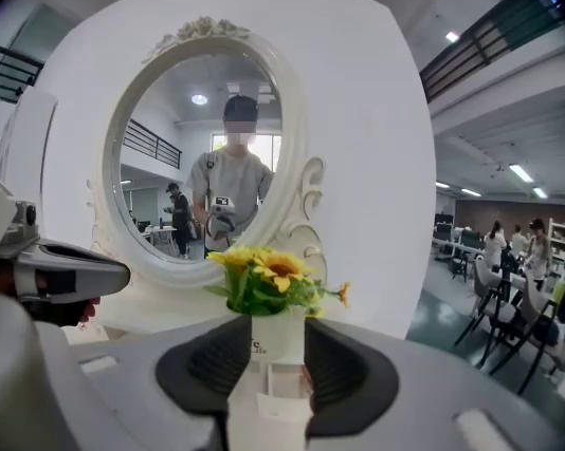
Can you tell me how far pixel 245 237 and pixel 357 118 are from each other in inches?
13.83

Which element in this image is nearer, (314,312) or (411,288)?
(314,312)

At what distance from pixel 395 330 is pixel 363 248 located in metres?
0.337

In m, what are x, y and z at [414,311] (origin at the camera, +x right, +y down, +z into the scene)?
(0.434, 0.269, 0.392)

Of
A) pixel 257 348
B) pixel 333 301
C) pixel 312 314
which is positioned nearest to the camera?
pixel 257 348

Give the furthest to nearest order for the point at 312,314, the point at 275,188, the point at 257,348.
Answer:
the point at 275,188 → the point at 312,314 → the point at 257,348

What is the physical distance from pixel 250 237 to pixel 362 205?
0.243m

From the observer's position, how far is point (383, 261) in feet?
1.144

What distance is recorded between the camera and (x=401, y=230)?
0.348 metres

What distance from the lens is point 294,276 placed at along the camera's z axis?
177 millimetres

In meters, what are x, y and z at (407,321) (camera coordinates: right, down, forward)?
(0.417, 0.307, 0.393)

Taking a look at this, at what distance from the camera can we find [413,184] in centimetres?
34.3

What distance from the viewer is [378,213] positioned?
1.090 ft

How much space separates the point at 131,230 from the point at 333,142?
1.708 ft

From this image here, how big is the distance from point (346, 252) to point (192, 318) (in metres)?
0.359

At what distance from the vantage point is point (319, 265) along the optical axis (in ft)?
1.043

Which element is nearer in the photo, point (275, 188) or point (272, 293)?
point (272, 293)

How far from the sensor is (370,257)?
13.42 inches

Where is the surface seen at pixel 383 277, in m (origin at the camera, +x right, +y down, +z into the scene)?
(0.258, 0.127, 0.355)

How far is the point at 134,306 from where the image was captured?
10.49 inches

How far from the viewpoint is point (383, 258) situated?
347 millimetres

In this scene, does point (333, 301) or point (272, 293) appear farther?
point (333, 301)

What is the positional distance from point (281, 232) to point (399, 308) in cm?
42.8
